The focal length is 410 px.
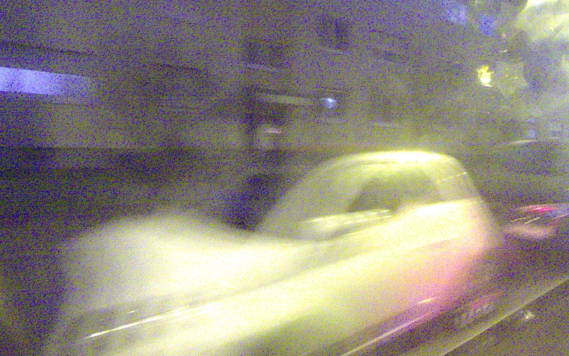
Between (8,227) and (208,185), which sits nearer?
(208,185)

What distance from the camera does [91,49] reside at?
441 inches

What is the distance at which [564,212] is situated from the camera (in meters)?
4.89

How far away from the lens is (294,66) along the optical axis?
15120 mm

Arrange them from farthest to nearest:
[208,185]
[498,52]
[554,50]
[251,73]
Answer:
[554,50] → [498,52] → [251,73] → [208,185]

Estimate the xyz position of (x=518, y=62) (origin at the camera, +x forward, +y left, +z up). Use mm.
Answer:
(25422, -15220, 7183)

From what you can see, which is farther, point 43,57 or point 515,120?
point 515,120

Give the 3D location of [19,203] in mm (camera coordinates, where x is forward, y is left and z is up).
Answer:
(6721, 4252, -383)

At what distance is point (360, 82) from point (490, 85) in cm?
1064

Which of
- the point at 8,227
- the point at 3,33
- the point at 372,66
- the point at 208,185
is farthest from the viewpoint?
the point at 372,66

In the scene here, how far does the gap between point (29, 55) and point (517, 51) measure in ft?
88.0

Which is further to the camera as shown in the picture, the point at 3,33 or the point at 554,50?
the point at 554,50

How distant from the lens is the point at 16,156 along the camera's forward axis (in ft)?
34.7

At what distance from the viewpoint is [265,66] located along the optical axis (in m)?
14.9

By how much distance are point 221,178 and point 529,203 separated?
4.01 m

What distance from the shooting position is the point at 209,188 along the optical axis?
3.26m

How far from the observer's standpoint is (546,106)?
27511 millimetres

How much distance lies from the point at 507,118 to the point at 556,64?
8228mm

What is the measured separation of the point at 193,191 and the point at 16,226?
12.6 ft

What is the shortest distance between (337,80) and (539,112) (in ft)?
60.7

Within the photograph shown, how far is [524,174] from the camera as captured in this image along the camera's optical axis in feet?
17.4

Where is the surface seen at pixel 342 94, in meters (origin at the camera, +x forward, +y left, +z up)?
(17.90, -2.63, 3.59)

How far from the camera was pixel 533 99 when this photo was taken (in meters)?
26.2
